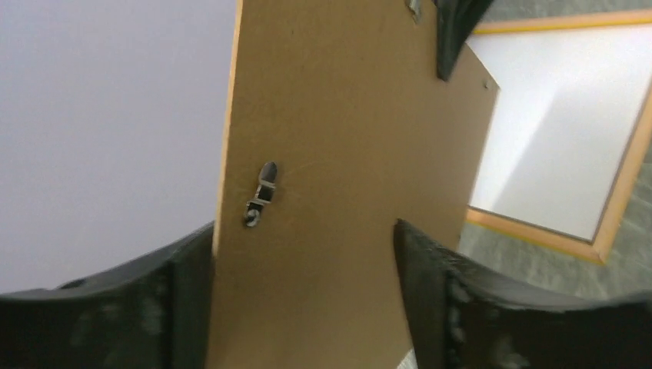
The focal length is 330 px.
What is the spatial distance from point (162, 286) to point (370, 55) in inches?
5.24

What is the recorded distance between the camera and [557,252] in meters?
0.410

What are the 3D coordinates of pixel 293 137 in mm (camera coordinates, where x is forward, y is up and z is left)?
(131, 19, 12)

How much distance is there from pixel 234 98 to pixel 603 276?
0.460m

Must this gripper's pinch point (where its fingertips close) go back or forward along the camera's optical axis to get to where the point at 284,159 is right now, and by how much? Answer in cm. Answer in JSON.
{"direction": "back", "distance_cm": 2.0}

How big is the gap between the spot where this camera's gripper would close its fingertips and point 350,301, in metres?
0.073

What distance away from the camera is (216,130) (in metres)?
0.654

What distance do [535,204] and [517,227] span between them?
4.2 centimetres

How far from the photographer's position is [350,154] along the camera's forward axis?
0.538 feet

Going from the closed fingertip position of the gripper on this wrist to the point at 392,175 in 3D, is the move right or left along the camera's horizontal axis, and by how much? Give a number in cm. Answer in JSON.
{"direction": "right", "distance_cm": 4.8}

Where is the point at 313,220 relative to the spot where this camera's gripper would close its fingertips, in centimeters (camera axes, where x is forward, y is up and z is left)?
(0.3, 0.2, -0.1)

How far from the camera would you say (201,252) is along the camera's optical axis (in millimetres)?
112

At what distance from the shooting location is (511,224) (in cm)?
44.1

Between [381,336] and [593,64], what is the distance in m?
0.483

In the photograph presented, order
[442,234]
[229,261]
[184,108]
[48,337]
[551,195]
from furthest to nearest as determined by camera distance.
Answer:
1. [184,108]
2. [551,195]
3. [442,234]
4. [229,261]
5. [48,337]

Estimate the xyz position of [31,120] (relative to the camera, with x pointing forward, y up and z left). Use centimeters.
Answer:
(46.0, 9.3, 41.1)

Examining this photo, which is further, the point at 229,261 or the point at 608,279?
the point at 608,279

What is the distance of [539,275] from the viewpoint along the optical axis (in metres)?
0.412

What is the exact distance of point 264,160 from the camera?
12.1 cm

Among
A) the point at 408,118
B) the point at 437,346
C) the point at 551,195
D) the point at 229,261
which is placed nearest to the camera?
the point at 437,346

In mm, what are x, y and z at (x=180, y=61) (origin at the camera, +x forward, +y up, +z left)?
(575, 219, 252)

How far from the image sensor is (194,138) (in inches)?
24.70

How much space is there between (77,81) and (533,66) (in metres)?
0.688

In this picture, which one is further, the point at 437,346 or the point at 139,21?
the point at 139,21

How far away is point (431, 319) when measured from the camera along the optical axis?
97 mm

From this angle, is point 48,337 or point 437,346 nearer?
point 48,337

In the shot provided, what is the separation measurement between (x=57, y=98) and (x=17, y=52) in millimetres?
66
